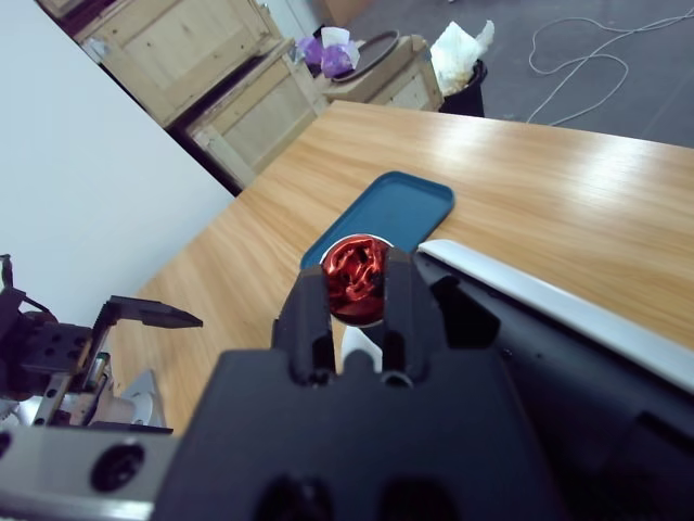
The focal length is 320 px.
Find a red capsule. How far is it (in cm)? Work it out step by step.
Location: (354, 278)
Endpoints: (347, 323), (359, 234)
Apparent size = √((359 - 347)² + (323 - 234)²) = 90 px
Real size ≈ 3.3 cm
Depth = focal length × real size / apparent size = 320 × 3.3 / 90 = 11.7 cm
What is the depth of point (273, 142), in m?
1.065
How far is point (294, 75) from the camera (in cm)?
100.8
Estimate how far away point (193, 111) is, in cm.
91.5
